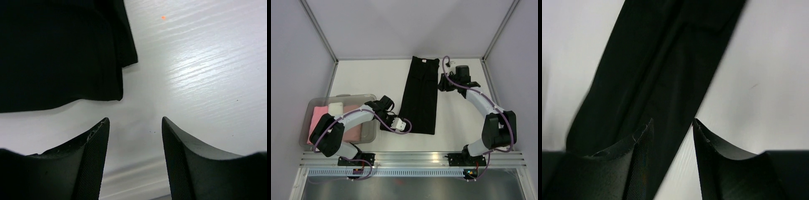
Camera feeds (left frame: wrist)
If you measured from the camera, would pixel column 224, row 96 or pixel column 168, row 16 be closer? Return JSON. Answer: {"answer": "pixel column 168, row 16"}
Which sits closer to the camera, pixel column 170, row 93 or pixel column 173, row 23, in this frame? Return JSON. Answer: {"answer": "pixel column 173, row 23"}
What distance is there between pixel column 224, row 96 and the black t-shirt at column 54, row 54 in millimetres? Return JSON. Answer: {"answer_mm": 168}
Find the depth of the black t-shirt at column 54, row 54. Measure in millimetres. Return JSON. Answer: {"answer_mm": 151}
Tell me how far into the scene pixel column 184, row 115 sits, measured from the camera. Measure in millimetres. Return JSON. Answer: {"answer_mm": 168}
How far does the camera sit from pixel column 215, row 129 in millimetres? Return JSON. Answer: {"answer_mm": 172}
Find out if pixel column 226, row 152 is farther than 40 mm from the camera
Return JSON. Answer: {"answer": true}
